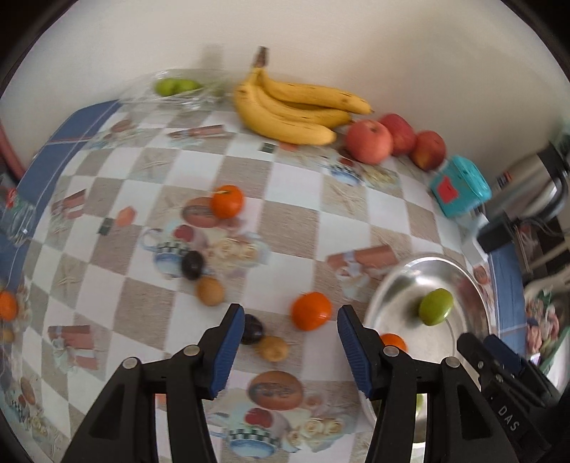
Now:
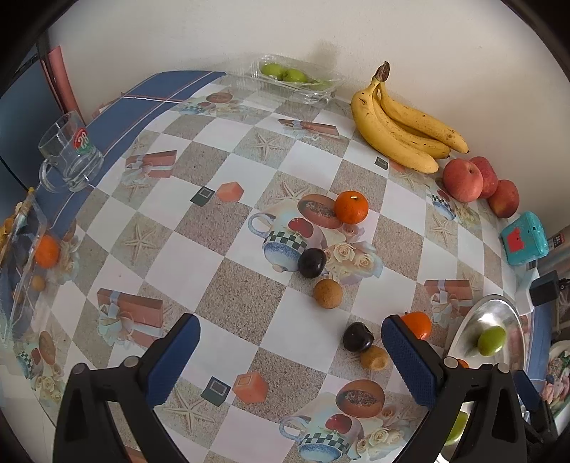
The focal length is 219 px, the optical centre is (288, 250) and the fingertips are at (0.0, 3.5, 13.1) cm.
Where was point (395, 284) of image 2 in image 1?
[289, 267]
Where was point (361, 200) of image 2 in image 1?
[232, 192]
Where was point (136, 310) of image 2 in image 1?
[75, 338]
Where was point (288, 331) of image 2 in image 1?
[185, 333]
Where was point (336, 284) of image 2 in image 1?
[212, 281]
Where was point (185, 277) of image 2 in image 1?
[101, 301]
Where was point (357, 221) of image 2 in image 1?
[234, 213]
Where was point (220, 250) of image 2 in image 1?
[122, 271]
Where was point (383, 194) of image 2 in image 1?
[268, 178]
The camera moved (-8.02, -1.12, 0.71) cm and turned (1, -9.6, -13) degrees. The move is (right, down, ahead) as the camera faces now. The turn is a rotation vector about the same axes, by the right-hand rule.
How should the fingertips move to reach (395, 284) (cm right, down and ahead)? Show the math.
Same point in image 1: (289, 267)
Lens distortion: too large to triangulate
Depth ≈ 20.9 cm
Right of the camera ≈ 11.3 cm
Down from the camera ≈ 3.5 cm
Offset = (right, down, depth) − fingertips = (11.3, 3.5, 20.9) − (0.0, 3.5, 13.1) = (11.3, 0.0, 7.8) cm
Between the fingers? no
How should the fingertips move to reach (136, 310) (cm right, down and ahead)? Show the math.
Same point in image 1: (75, 338)
Lens distortion: too large to triangulate
Depth ≈ 17.0 cm
Right of the camera ≈ -14.8 cm
Down from the camera ≈ 5.8 cm
Offset = (right, down, depth) − fingertips = (-14.8, 5.8, 17.0) − (0.0, 3.5, 13.1) = (-14.8, 2.3, 3.9) cm
Between the fingers? no
